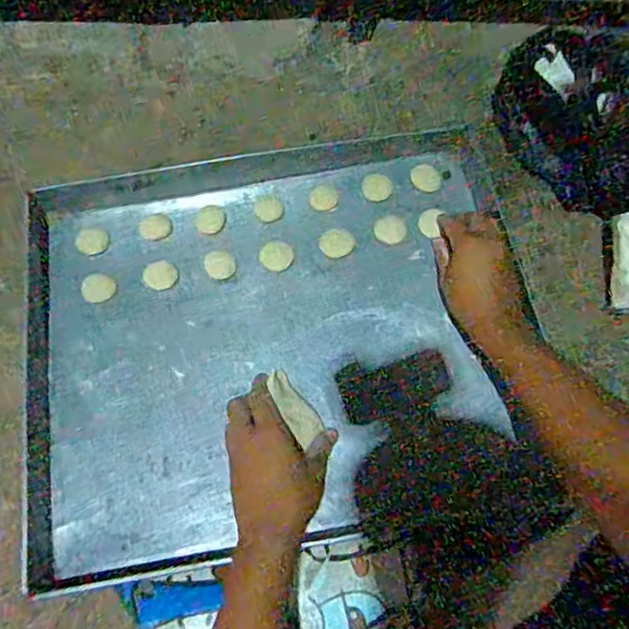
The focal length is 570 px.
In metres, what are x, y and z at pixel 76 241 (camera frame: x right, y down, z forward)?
(-0.268, -0.083, 0.645)

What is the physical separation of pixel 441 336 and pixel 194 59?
485 millimetres

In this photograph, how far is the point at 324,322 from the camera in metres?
0.63

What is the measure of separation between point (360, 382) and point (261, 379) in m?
0.11

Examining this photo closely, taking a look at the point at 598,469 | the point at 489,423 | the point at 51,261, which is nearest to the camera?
the point at 598,469

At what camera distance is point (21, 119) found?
728mm

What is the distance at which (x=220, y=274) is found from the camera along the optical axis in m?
0.65

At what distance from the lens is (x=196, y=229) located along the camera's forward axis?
26.18 inches

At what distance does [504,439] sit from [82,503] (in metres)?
0.41

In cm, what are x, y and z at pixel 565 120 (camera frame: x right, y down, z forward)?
(29.6, -22.8, 67.4)

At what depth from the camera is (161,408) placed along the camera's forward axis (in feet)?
1.94

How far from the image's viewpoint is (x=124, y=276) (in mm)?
639

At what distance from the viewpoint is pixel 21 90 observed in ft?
2.43

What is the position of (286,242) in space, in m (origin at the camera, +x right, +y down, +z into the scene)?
(-0.032, -0.083, 0.655)

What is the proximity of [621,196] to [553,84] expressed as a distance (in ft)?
0.51

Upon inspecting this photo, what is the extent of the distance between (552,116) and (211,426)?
20.98 inches

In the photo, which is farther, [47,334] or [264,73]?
[264,73]

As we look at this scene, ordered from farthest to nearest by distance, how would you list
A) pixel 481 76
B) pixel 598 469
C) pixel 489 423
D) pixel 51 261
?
1. pixel 481 76
2. pixel 51 261
3. pixel 489 423
4. pixel 598 469

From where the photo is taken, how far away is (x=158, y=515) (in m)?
0.56

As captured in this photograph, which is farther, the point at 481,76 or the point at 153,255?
the point at 481,76

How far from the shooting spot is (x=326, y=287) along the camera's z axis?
2.109 feet

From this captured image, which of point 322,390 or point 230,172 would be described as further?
point 230,172

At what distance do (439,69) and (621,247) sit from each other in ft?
1.05
